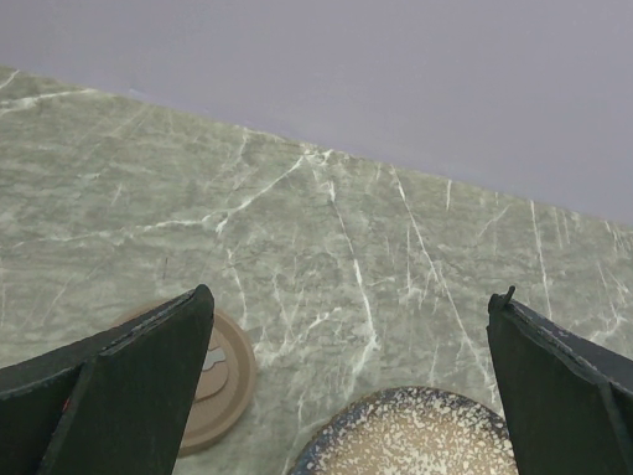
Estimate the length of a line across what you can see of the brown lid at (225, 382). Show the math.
Real span ≈ 9.1 cm
Endpoints: (210, 444), (240, 327)
Span in the image = sqrt((240 - 210)^2 + (444 - 327)^2) = 121 px
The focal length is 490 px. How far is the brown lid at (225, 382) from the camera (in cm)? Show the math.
Distance = focal length * real span / span in the image = 490 * 9.1 / 121 = 36.9 cm
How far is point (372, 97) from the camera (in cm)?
57.0
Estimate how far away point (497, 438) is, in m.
0.435
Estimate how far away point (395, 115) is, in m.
0.594
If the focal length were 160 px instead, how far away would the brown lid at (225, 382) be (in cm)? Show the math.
Distance = focal length * real span / span in the image = 160 * 9.1 / 121 = 12.0 cm
